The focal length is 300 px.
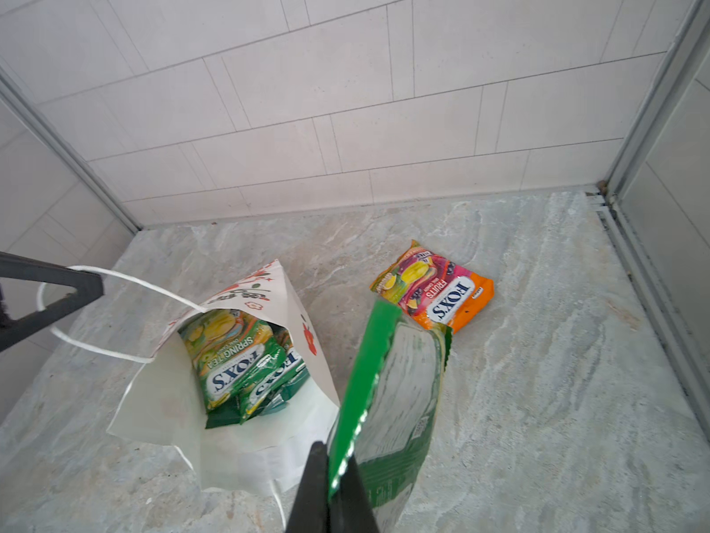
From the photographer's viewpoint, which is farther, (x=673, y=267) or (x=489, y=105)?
(x=489, y=105)

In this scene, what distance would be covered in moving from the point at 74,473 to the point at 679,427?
2.801ft

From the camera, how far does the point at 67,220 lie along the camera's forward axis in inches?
27.77

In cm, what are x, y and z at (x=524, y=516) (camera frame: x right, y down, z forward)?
(18.9, 26.2, 33.4)

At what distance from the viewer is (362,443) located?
0.081m

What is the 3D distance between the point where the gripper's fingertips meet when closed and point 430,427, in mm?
49

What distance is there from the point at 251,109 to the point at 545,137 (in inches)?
22.20

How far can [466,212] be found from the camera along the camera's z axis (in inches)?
25.13

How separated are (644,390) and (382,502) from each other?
46.5cm

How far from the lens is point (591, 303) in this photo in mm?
476

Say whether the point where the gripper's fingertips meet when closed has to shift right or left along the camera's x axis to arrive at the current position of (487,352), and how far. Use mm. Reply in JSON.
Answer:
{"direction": "right", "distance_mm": 201}

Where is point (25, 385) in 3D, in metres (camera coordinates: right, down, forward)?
(-0.751, 0.250, 0.598)

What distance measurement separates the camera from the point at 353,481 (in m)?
0.069

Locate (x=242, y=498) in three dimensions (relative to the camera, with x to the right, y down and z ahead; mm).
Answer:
(-156, 299, 380)

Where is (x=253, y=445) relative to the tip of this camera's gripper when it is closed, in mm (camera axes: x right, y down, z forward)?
(-121, 155, 265)

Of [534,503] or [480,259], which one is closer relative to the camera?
[534,503]

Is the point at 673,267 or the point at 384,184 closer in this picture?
the point at 673,267

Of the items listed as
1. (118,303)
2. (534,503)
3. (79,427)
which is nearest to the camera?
(534,503)

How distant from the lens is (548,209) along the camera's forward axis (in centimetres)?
60.6

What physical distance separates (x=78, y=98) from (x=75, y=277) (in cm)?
65.9

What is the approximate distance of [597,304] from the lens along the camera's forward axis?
47.4 centimetres

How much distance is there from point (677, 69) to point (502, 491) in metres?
0.589

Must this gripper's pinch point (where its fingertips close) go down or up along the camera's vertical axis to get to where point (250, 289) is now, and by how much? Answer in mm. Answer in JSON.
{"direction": "up", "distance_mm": 28}

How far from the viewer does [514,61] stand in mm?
521

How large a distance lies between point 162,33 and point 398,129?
45.0cm

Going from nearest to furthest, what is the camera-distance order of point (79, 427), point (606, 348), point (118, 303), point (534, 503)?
point (534, 503), point (606, 348), point (79, 427), point (118, 303)

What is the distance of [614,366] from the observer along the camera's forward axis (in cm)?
41.8
